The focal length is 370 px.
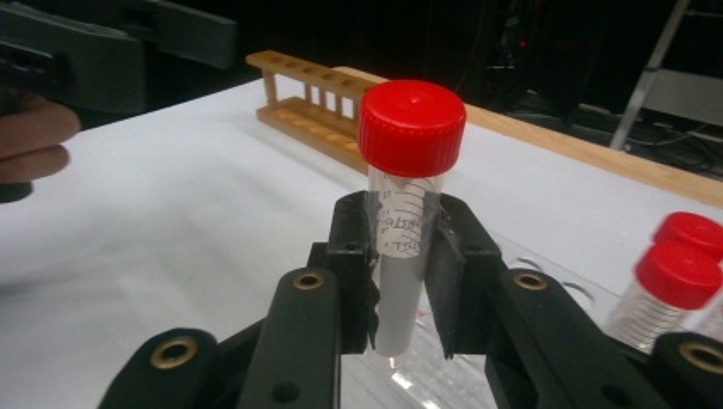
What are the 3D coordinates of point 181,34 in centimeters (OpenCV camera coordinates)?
(-9.7, -9.3, 20.0)

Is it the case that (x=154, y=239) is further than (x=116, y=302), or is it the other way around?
(x=154, y=239)

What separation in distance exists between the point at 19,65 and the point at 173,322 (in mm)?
176

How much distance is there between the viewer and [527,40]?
6.168 ft

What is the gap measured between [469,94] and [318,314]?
167.8 centimetres

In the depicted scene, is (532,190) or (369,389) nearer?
(369,389)

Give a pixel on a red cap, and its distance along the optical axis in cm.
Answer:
(411, 130), 5.7 cm

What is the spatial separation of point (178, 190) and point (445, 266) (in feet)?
1.162

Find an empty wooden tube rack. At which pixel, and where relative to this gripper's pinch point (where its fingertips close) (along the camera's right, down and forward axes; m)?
(324, 103), offset (-0.054, -0.139, 0.360)

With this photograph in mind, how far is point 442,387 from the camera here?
212 mm

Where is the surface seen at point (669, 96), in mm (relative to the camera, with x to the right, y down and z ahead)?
(1131, -399, 1343)

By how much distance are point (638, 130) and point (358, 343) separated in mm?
2130

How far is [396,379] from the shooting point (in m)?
0.217

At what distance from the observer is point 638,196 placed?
1.163ft

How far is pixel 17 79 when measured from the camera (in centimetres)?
13.4

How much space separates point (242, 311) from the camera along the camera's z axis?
10.09 inches

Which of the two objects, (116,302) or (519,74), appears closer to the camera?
(116,302)

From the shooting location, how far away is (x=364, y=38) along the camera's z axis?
1.600 meters

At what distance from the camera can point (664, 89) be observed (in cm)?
134.5
